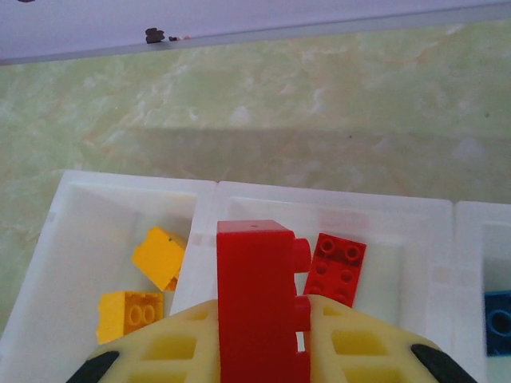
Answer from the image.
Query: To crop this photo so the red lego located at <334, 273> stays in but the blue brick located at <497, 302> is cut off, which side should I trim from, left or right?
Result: right
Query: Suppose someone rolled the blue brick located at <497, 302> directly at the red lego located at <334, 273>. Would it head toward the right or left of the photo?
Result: left
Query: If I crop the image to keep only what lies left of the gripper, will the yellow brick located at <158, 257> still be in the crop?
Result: yes
